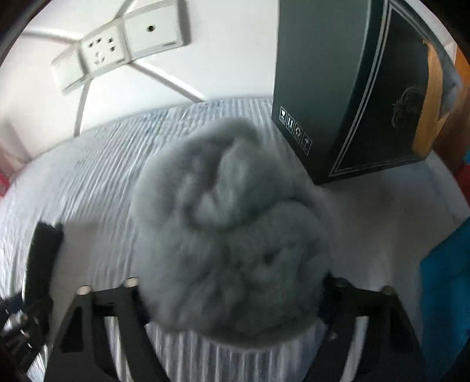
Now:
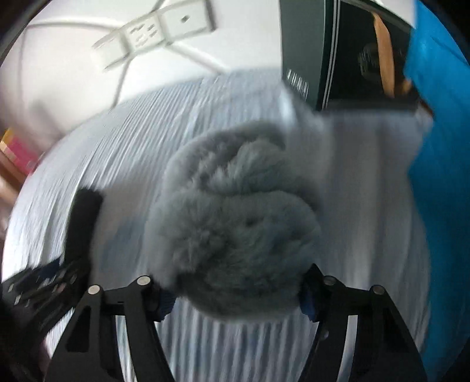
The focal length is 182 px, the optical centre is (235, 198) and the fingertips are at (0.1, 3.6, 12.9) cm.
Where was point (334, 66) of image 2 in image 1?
[364, 110]
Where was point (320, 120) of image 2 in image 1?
[320, 191]
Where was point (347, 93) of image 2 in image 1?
[366, 154]
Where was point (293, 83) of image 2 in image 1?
[289, 129]
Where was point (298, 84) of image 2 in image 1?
[296, 132]
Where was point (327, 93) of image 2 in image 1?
[343, 151]
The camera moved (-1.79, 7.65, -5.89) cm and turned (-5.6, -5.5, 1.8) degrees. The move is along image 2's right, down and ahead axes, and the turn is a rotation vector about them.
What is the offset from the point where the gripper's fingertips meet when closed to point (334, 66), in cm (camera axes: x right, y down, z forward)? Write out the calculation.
In image 1: (364, 110)
Lens distortion: too large to triangulate
Depth by eye: about 13.4 cm
Right of the camera: about 10.7 cm
Down from the camera: about -14.2 cm
From the fingertips = (right, down, depth) - fingertips = (10.7, -14.2, 13.4) - (0.1, 3.6, 12.9) = (10.6, -17.8, 0.5) cm
Between the fingers? no
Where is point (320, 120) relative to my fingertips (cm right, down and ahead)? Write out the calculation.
In image 1: (320, 191)
Lens distortion: too large to triangulate
Depth by eye: about 17.9 cm
Right of the camera: about 9.8 cm
Down from the camera: about -8.9 cm
From the fingertips = (right, down, depth) - fingertips = (9.8, -8.9, 17.9) - (0.1, 3.6, 12.9) = (9.7, -12.5, 5.0) cm
Between the fingers? no
